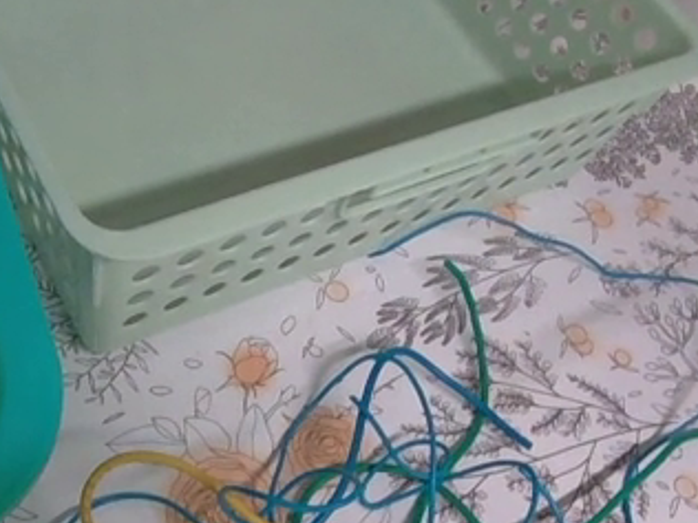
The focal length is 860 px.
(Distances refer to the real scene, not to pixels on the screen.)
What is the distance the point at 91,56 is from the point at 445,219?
0.163 m

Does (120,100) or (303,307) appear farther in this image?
(120,100)

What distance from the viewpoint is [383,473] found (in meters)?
0.295

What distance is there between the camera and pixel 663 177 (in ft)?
1.381

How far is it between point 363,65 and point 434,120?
42mm

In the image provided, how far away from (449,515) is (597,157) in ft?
0.652

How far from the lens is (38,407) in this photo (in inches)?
6.53

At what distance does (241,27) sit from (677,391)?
24.2cm

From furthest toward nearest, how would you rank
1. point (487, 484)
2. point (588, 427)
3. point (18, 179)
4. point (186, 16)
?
point (186, 16) > point (588, 427) > point (487, 484) > point (18, 179)

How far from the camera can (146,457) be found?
269 millimetres

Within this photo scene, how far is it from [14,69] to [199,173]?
0.290 ft

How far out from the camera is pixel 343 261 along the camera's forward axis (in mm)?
335

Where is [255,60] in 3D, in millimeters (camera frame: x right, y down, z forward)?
(-42, -89, 385)

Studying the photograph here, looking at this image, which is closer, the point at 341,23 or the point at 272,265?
the point at 272,265

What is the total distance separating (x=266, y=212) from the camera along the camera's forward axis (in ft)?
0.783

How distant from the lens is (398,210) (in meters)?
0.314

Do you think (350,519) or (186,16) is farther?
(186,16)

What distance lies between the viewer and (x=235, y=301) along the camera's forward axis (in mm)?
309

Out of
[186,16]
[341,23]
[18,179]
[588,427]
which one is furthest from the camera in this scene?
[341,23]

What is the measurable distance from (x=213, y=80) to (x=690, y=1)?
0.221 metres

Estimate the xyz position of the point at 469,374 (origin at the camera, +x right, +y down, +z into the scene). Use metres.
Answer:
(0.044, 0.043, 0.328)

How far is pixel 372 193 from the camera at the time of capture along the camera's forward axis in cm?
26.3

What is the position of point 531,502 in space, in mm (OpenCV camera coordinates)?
(63, 85, 306)
